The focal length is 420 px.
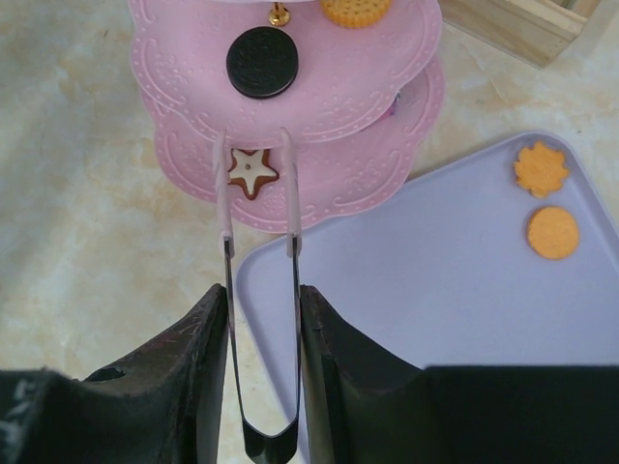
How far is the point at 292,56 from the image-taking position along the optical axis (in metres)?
0.26

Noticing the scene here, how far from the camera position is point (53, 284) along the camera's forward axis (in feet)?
1.19

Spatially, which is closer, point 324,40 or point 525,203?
point 324,40

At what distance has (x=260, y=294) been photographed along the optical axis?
0.36 meters

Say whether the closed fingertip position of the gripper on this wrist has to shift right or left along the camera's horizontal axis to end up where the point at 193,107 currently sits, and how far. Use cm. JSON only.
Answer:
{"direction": "left", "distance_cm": 5.8}

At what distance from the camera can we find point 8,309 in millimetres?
360

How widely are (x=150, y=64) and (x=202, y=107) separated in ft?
0.15

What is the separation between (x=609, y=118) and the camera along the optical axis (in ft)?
1.24

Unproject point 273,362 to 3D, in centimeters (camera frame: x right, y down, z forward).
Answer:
(-3.1, 11.0, 35.3)

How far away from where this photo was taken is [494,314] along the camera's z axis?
358mm

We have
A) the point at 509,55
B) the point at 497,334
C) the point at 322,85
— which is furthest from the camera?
the point at 509,55

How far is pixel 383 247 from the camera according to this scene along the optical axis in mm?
365

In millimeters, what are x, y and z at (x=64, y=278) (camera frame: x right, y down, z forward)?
(-224, 43, 364)

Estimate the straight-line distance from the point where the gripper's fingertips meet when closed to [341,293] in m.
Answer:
0.22

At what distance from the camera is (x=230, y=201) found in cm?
36.0

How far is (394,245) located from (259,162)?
0.444 ft

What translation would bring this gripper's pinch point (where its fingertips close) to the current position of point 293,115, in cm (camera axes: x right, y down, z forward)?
(0.5, -9.4, 11.4)

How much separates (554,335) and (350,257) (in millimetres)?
178

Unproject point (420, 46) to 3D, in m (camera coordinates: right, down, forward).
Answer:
(0.068, -0.114, 0.263)

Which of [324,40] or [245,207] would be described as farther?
[245,207]

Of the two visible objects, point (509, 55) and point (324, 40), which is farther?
point (509, 55)

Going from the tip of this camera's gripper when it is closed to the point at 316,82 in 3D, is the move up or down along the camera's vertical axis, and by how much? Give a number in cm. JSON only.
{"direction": "up", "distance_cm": 11.6}

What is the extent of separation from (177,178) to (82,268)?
0.401 feet

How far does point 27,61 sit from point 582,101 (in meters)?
0.52

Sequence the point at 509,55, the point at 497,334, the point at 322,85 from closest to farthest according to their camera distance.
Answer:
1. the point at 322,85
2. the point at 497,334
3. the point at 509,55

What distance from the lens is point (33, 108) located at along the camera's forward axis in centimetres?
38.3

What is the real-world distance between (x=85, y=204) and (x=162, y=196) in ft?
0.24
